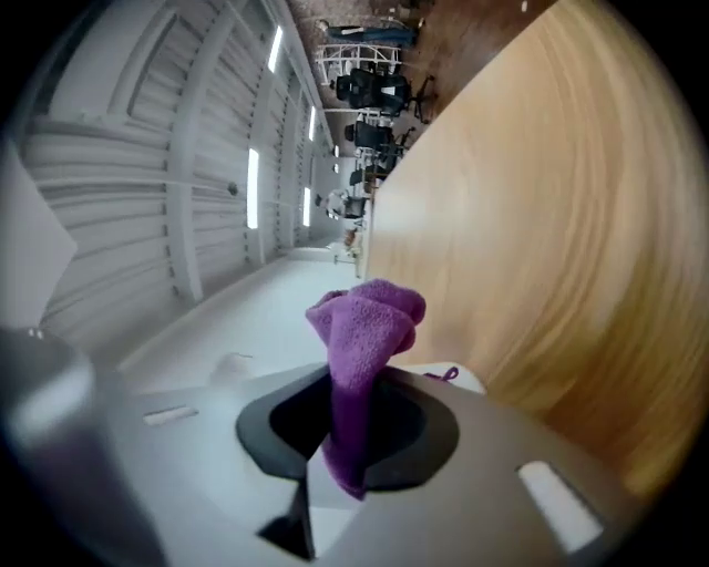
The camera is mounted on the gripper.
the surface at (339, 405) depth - 77 millimeters
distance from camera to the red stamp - Not in view
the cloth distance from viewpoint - 89 millimeters
